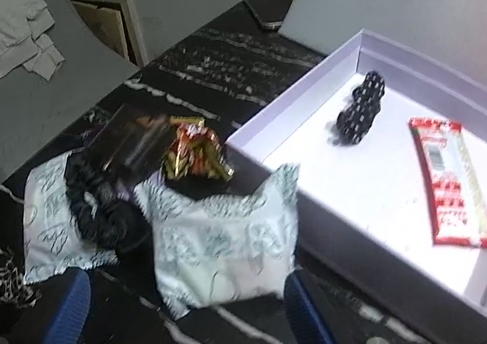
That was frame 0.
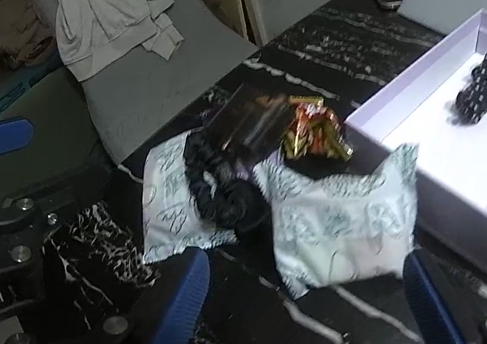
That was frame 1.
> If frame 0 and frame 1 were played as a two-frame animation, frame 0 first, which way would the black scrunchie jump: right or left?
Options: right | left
right
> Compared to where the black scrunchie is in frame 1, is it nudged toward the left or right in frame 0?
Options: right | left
left
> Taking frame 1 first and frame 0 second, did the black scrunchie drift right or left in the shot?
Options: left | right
left
